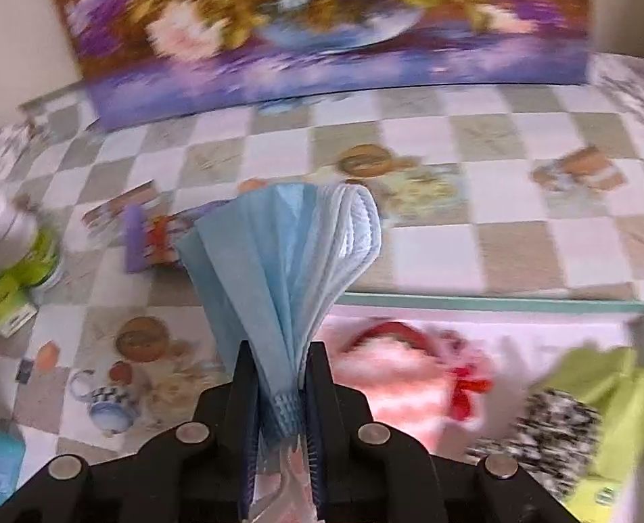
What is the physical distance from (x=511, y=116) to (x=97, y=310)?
42.6 centimetres

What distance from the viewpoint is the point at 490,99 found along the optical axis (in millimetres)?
374

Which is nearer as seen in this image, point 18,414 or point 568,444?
point 568,444

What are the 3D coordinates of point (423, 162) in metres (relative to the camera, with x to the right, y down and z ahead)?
(0.089, -0.085, 0.347)

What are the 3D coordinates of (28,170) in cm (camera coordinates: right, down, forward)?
(-40.0, -12.3, 45.8)

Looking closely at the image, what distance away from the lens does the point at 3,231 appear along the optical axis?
0.276 m

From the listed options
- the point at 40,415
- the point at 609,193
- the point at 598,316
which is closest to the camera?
the point at 598,316

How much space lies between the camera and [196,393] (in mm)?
277

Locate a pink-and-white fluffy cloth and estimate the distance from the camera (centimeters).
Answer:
[395,383], 20.7 centimeters

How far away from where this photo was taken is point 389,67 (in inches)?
15.24

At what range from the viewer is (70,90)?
459mm

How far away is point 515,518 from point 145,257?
1.049ft

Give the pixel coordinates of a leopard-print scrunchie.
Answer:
(550, 434)

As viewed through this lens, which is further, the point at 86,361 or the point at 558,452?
the point at 86,361

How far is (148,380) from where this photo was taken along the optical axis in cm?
28.6

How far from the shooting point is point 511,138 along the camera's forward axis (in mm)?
345

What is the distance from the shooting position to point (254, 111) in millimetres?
417

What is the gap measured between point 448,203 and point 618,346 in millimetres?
176

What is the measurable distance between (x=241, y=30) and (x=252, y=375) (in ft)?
1.248
